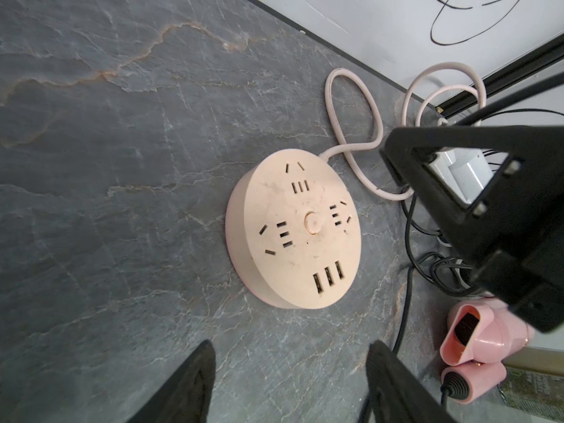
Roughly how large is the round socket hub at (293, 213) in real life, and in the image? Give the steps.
Real size ≈ 10.3 cm
Endpoints: (293, 149), (293, 308)
Apparent size = 308 - 149 = 159 px
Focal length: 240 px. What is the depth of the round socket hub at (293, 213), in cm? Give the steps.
Depth = focal length · real size / apparent size = 240 · 10.3 / 159 = 15.5 cm
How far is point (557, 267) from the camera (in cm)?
8.7
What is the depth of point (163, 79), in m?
0.159
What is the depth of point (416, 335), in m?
0.268
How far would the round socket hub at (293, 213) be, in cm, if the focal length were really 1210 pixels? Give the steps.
Depth = focal length · real size / apparent size = 1210 · 10.3 / 159 = 78.4 cm
